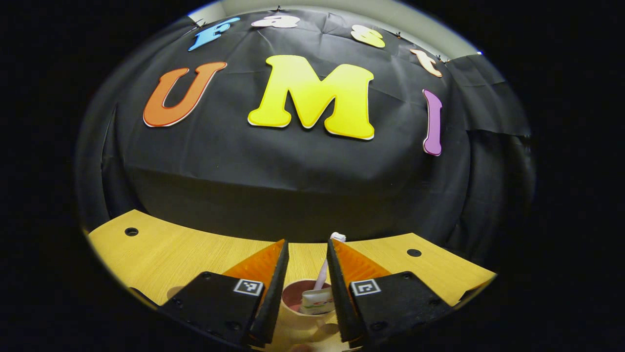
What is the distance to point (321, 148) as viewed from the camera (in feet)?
1.37

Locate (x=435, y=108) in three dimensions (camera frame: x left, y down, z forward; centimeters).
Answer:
(-51.5, -34.1, 43.5)

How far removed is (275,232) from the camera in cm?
43.3

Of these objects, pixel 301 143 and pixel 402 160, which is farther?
pixel 402 160

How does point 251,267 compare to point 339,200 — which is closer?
point 251,267

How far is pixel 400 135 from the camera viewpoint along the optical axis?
1.496ft

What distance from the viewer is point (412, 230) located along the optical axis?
0.56 meters

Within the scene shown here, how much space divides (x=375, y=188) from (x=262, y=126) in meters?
0.40

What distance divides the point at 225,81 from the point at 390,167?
62.2 centimetres

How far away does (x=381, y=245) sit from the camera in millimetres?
441

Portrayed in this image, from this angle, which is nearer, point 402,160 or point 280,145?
point 280,145

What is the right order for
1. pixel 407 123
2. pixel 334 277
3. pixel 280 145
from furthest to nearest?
pixel 407 123 > pixel 280 145 > pixel 334 277

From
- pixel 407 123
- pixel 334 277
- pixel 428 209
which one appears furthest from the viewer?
pixel 428 209

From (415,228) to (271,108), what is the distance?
764 mm

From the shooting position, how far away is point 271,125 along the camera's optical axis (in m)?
0.39

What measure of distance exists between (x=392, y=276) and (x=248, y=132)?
1.417 feet

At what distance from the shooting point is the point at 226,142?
365mm

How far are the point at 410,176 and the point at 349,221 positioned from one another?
29.2 cm

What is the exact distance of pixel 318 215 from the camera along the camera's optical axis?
1.479 feet

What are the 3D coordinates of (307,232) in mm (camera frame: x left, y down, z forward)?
(14, 184, 457)

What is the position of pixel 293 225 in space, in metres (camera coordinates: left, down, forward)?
(0.055, 0.153, 0.441)

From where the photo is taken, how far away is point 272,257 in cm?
10.6

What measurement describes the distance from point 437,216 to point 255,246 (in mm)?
821
